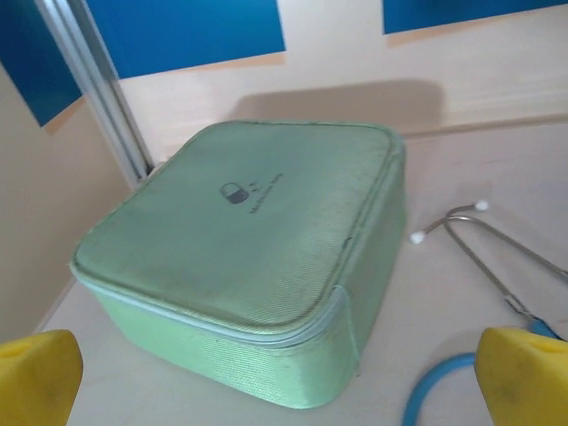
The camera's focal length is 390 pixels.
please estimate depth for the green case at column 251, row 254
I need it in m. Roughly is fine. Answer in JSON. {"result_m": 0.27}
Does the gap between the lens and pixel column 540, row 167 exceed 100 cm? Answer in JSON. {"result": false}
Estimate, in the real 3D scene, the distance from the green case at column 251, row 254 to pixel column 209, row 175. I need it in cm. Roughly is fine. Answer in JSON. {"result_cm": 13}
